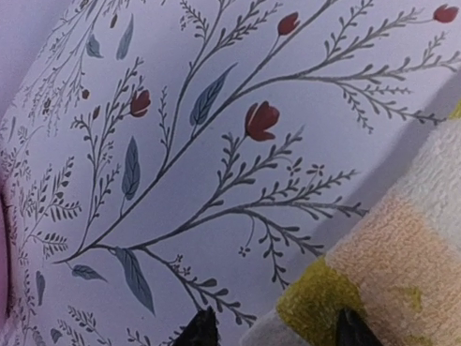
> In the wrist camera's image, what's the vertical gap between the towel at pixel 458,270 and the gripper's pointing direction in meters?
up 0.029 metres
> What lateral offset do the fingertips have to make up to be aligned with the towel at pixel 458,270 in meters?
right 0.049 metres
